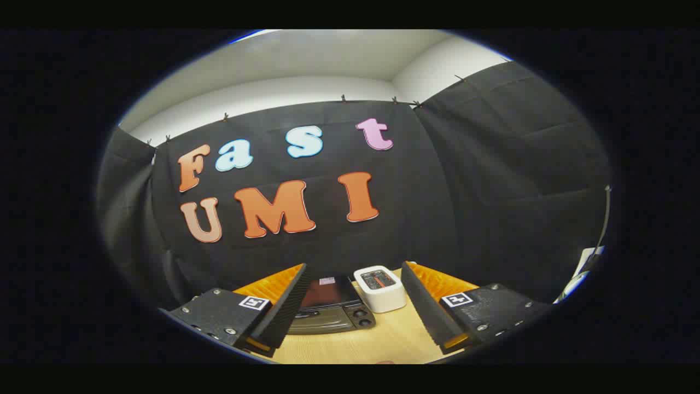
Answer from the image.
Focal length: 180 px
Along the camera's viewing axis, the surface at <251, 252> is 29.4 inches out.
The surface at <338, 133> lies at roughly 34.3 inches from the camera.
Along the camera's viewing axis, the surface at <361, 310> is 15.9 inches out.
Along the camera's viewing axis, the surface at <443, 110> is 34.6 inches out.
The camera depth at the surface at <459, 198> is 35.2 inches.
The camera is separated from the surface at <461, 264> by 34.8 inches.
Between the surface at <364, 160> and the surface at <251, 252>, the distance is 30.8 inches.
